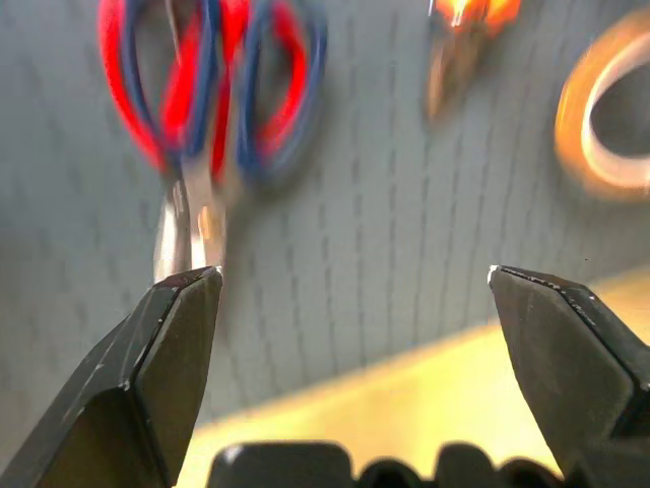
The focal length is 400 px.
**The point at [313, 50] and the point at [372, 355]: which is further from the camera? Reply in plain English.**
The point at [372, 355] is deeper.

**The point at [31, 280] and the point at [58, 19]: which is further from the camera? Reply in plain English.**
The point at [31, 280] is deeper.

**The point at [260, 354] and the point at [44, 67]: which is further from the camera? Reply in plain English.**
The point at [260, 354] is deeper.

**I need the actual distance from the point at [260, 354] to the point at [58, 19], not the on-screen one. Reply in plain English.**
21.9 cm or so.

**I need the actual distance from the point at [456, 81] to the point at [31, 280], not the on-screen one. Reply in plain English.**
That's roughly 25.8 cm.

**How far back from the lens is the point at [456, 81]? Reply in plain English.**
The point at [456, 81] sits about 23.4 cm away.

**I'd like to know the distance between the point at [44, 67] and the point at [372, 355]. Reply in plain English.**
Somewhere around 27.9 cm.

